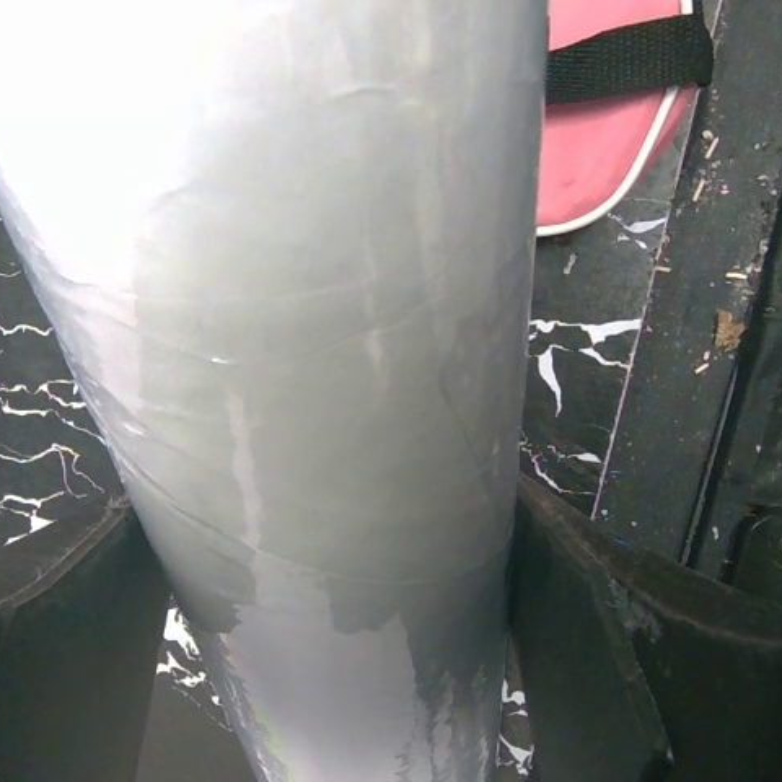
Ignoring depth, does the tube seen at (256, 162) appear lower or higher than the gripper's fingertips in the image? Higher.
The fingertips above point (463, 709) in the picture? Yes.
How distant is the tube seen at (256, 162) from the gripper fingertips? About 94 millimetres.
